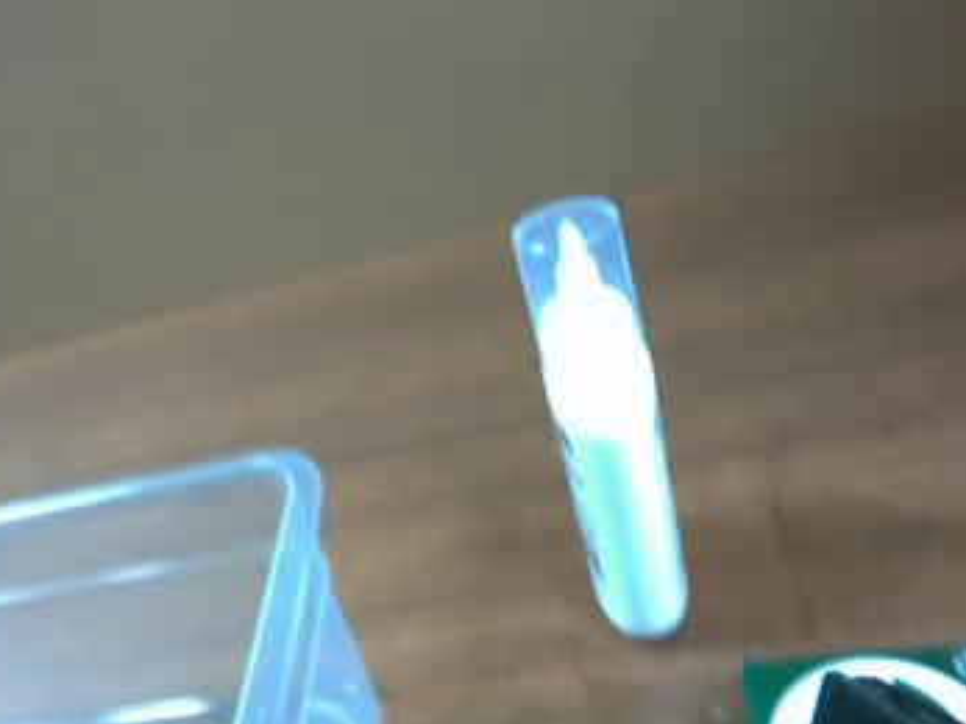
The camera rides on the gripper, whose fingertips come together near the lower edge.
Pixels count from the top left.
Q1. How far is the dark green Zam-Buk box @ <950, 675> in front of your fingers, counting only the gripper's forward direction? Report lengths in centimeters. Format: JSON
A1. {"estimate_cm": 11}

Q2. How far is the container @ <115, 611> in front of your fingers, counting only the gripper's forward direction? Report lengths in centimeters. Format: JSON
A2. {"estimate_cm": 18}

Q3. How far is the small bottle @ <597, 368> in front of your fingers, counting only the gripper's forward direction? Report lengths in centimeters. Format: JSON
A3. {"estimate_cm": 15}

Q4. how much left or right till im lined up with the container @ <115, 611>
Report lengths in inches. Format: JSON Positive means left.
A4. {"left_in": 4}

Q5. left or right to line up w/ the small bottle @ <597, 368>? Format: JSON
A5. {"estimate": "right"}

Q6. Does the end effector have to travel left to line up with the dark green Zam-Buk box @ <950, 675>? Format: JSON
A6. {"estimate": false}

